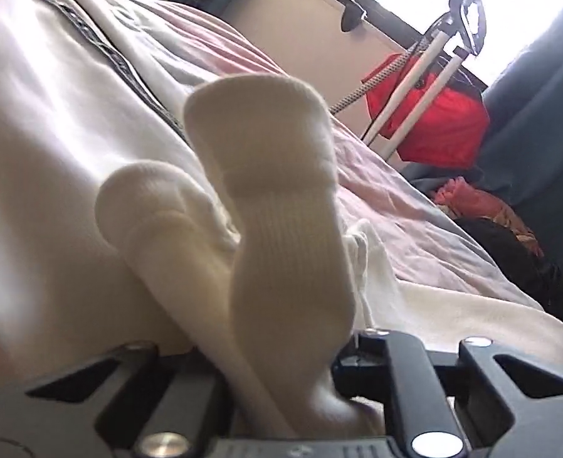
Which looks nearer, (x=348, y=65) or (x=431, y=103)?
(x=431, y=103)

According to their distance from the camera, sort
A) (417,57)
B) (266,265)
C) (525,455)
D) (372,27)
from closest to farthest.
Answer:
(525,455) → (266,265) → (417,57) → (372,27)

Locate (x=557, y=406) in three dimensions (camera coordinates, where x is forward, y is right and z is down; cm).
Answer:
(6.0, 4.2, 2.8)

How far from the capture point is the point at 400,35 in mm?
1628

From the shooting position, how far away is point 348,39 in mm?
1668

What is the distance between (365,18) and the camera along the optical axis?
163.9cm

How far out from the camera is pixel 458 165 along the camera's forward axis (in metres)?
1.242

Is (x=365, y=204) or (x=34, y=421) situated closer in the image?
(x=34, y=421)

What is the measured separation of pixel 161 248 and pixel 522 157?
1532mm

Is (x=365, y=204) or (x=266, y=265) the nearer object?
(x=266, y=265)

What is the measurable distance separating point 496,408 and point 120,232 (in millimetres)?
75

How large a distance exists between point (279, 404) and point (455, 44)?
1.327 meters

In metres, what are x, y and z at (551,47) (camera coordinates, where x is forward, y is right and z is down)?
(1.300, 0.906, -0.601)

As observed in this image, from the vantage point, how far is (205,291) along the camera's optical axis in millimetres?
84

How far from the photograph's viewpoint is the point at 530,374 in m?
0.075

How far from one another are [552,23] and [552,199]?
0.609m

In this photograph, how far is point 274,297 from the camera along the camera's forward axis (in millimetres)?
81

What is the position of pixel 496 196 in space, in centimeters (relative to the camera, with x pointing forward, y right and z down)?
(138.4, 68.7, -10.0)

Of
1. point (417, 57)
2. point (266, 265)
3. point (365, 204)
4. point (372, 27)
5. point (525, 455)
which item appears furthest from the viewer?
point (372, 27)

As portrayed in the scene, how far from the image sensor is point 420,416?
0.211 ft

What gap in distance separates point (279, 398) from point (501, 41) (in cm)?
180.0

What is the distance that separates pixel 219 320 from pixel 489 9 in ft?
6.066

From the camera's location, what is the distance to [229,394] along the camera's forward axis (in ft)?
0.263
